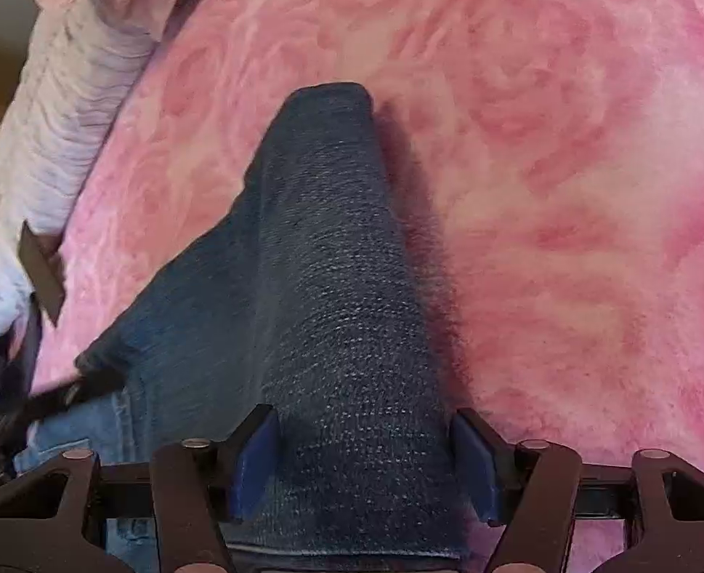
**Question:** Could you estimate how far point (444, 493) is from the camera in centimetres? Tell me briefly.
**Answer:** Roughly 11.9 cm.

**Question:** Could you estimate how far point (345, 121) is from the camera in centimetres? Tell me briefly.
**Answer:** Point (345, 121) sits about 19.8 cm away.

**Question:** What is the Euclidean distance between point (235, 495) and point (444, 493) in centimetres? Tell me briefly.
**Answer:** The distance is about 5.1 cm.

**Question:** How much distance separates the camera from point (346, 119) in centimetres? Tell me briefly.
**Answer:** 19.9 cm from the camera.

